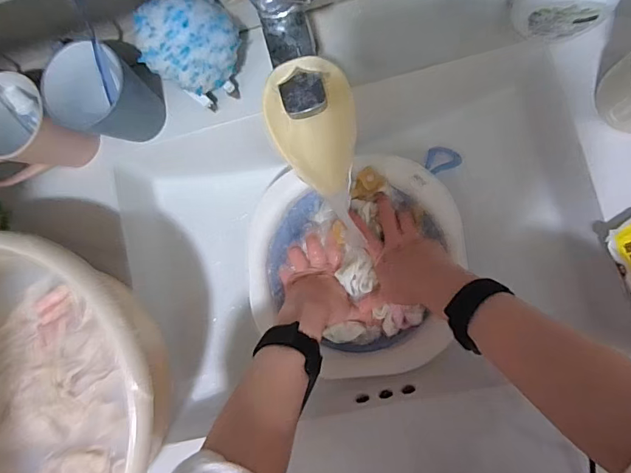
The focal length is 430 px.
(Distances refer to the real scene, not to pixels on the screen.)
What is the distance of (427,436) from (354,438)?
8.1cm

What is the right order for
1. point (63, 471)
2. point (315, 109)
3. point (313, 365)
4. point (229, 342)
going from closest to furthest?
point (315, 109)
point (313, 365)
point (63, 471)
point (229, 342)

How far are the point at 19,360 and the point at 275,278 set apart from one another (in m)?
0.296

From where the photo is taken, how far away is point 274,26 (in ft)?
1.313

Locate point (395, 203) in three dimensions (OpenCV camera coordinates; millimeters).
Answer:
(106, -44, 568)

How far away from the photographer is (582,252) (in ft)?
1.612

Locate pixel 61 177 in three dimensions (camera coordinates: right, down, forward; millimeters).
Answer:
(-317, -75, 553)

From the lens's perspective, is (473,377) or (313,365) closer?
(313,365)

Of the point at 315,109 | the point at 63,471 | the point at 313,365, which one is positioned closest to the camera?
the point at 315,109

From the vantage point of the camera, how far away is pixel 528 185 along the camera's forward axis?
21.33 inches

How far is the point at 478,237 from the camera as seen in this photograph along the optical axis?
604 mm

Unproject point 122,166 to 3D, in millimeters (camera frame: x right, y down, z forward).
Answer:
(-243, -89, 556)

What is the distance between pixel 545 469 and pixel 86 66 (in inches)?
24.38

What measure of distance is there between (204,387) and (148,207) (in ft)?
0.825

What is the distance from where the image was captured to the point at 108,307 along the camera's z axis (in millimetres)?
397

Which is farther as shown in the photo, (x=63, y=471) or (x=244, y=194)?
(x=244, y=194)

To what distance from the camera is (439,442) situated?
47.9cm

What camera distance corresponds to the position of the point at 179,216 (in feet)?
1.986

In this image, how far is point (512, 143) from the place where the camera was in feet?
1.797

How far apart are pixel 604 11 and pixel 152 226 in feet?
1.863

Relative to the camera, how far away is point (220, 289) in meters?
0.620

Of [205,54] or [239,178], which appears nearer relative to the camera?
[205,54]

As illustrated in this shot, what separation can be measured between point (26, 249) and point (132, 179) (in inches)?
7.28
